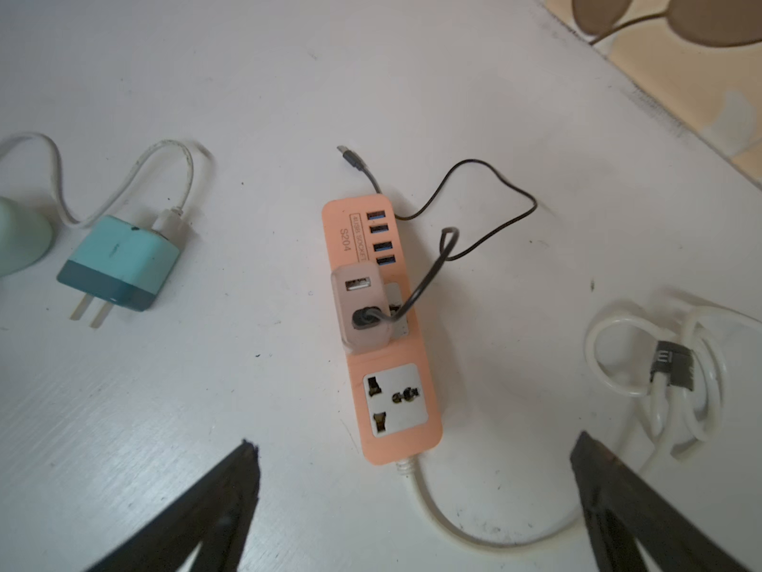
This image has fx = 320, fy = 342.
> What's the straight-line gap from fingertip to the power strip near x=398, y=415 (metres)?
0.102 m
> Could you tell me the side and height adjustment to line the gripper up with the plug near x=118, y=267 (metres)?
left: 0.181 m, up: 0.008 m
> Depth estimate for the plug near x=118, y=267, please. Use metres.
0.194 m
